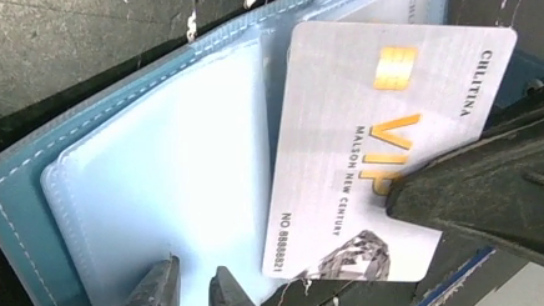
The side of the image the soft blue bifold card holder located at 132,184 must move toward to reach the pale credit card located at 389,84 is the right.
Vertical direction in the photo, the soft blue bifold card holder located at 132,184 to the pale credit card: up.
